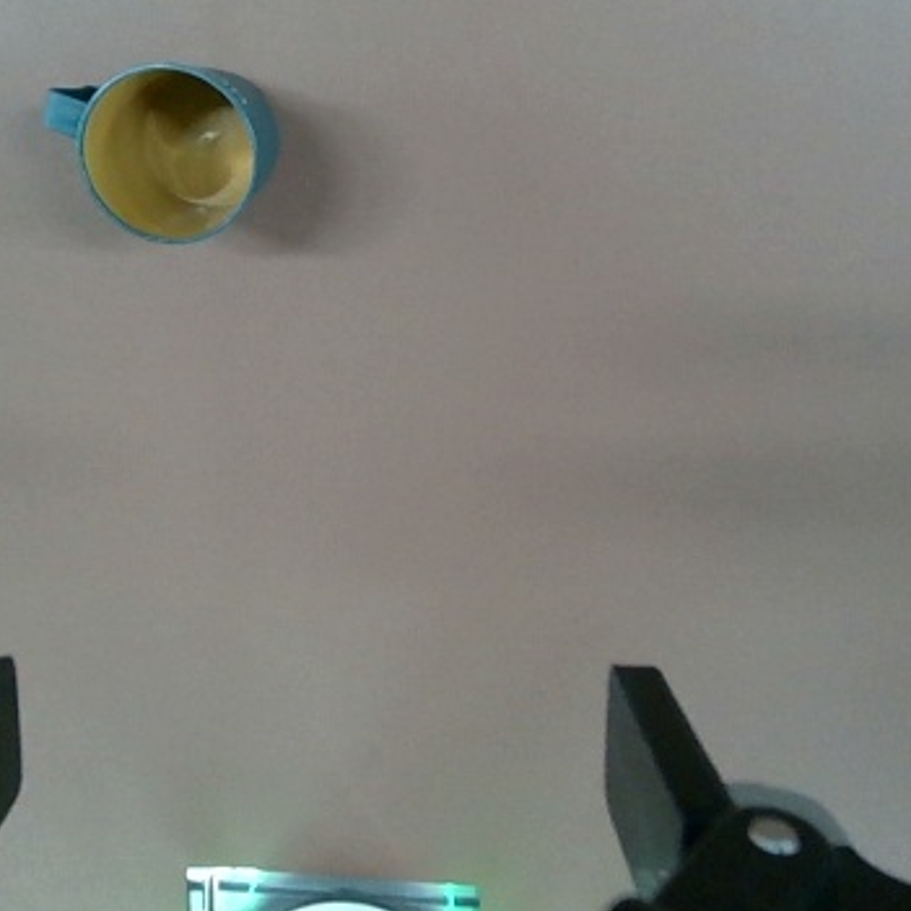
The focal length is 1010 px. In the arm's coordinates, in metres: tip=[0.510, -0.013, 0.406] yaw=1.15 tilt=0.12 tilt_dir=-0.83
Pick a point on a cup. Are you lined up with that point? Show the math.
Cup: pixel (177, 141)
Where the gripper would land: (395, 262)
Offset right in the image ≈ -0.118 m
Offset up in the image ≈ 0.068 m
Image right, in the arm's axes = (cos(yaw), sin(yaw)) = (cos(1.15), sin(1.15)) = (0.408, 0.913)
Image up, in the arm's axes = (-sin(yaw), cos(yaw)) = (-0.913, 0.408)
Move = offset right · image right + offset up · image up = -0.118 · (0.408, 0.913) + 0.068 · (-0.913, 0.408) = (-0.110, -0.080) m
New position = tip + move = (0.510, -0.013) + (-0.110, -0.080) = (0.400, -0.093) m
Length of the move = √((-0.110)² + (-0.080)²) = 0.136 m
Lined up (within 0.02 m)? 0.136 ≥ 0.02, so no
